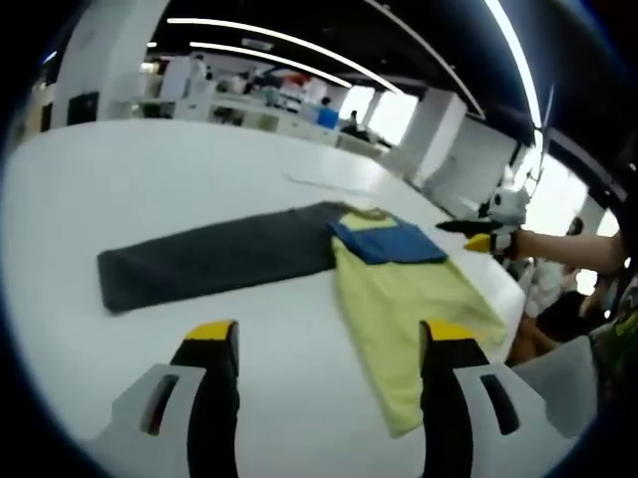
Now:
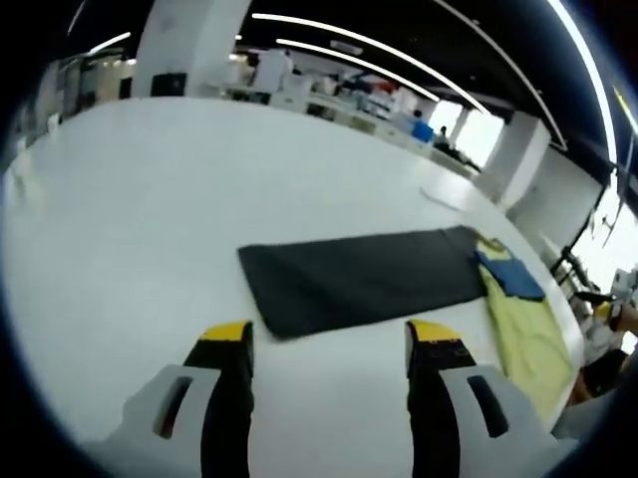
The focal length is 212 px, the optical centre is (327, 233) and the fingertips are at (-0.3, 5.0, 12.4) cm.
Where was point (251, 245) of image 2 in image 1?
[108, 251]
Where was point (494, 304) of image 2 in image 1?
[340, 274]
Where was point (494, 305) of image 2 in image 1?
[340, 275]
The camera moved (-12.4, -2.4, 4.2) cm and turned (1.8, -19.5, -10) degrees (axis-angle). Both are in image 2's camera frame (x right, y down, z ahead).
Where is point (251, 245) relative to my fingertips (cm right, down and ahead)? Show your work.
Match in image 1: (108, 251)
Lens distortion: too large to triangulate
Estimated depth ≈ 18.4 cm
Right of the camera ≈ -6.9 cm
Down from the camera ≈ 1.1 cm
Offset = (right, down, depth) - fingertips = (-6.9, 1.1, 18.4) - (-0.3, 5.0, 12.4) = (-6.6, -3.9, 6.0) cm
Is that point where the fingertips would close? no
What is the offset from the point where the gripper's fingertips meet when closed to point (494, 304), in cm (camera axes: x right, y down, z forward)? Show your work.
Match in image 1: (340, 274)
Lens distortion: too large to triangulate
Estimated depth ≈ 20.3 cm
Right of the camera ≈ 22.1 cm
Down from the camera ≈ 9.3 cm
Offset = (right, down, depth) - fingertips = (22.1, 9.3, 20.3) - (-0.3, 5.0, 12.4) = (22.4, 4.3, 7.9) cm
Is that point where the fingertips would close? no
